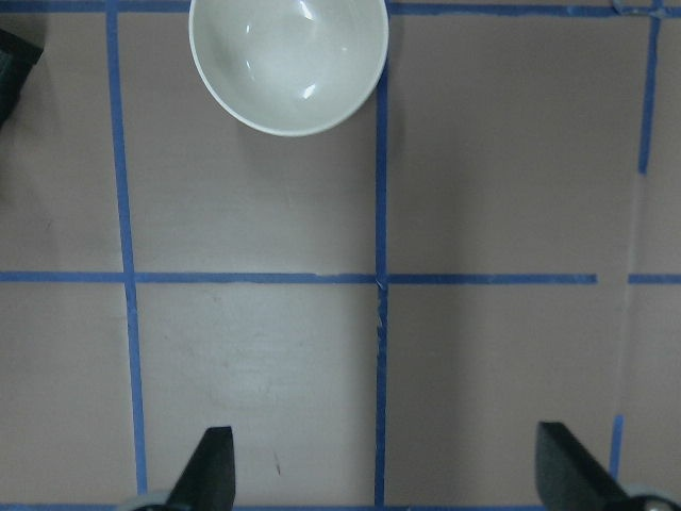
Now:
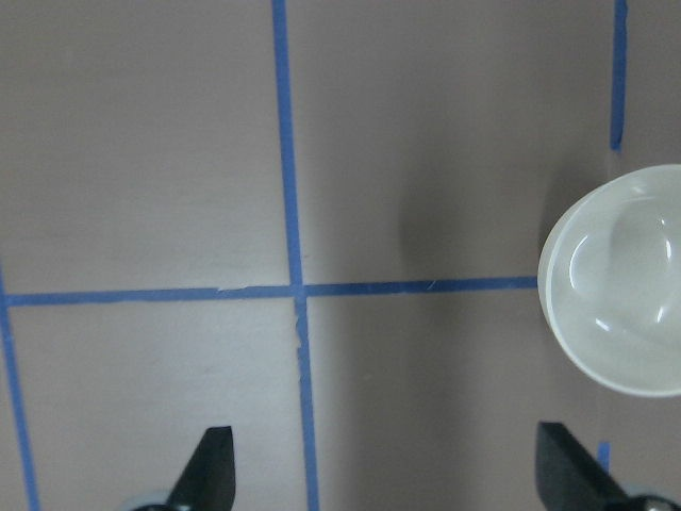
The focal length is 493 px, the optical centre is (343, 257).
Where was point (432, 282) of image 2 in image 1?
[493, 276]
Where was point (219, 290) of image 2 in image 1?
[316, 275]
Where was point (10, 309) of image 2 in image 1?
[134, 285]
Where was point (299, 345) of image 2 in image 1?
[379, 325]
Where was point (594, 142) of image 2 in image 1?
[630, 168]
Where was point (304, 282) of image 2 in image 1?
[387, 272]
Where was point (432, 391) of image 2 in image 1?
[486, 366]
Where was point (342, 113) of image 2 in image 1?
[429, 134]
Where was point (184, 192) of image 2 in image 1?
[293, 193]
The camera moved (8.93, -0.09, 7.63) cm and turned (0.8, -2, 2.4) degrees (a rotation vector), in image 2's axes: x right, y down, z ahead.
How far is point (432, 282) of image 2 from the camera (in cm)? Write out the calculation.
Match in image 1: (493, 276)
Lens distortion: small
With the camera's turn undone = (493, 276) rotated by (-0.8, 2, -2.4) degrees = (513, 276)
Parallax in x = 513 - 432 = 81 px
Pixels from centre = 513 - 343 = 170 px
Depth = (focal length * move right - pixels from centre * move ahead) / parallax = (493 * 8.93 - 170 * 7.63) / 81 = (4402.49 - 1297.1) / 81 = 3105.39 / 81 = 38.3 cm
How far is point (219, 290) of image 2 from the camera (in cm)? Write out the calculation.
Match in image 1: (316, 275)
Lens distortion: small
With the camera's turn undone = (316, 275) rotated by (-0.8, 2, -2.4) degrees = (334, 283)
Parallax in x = 334 - 219 = 115 px
Pixels from centre = 334 - 343 = -9 px
Depth = (focal length * move right - pixels from centre * move ahead) / parallax = (493 * 8.93 - (-9) * 7.63) / 115 = (4402.49 - (-68.67)) / 115 = 4471.16 / 115 = 38.9 cm
